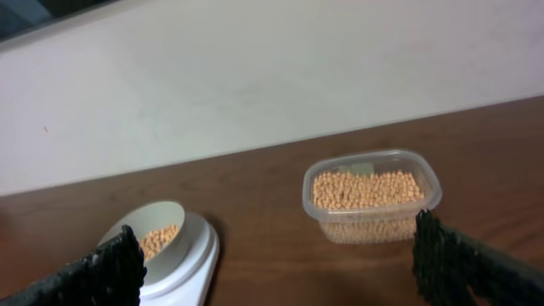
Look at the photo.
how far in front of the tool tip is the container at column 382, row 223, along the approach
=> 18.9 cm ahead.
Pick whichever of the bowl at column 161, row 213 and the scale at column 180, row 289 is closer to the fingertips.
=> The nearer one: the scale.
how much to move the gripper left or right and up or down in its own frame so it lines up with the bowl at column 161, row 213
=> The gripper should go 16.4 cm left and 18.6 cm down.
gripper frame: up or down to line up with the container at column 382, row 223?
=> Move down.
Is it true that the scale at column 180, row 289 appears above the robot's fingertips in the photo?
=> No.
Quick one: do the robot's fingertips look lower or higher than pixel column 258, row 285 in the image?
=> In the image, the robot's fingertips appear higher than pixel column 258, row 285.
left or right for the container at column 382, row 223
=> Right, I think.
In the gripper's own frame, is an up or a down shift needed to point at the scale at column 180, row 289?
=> It's down in the gripper's frame.
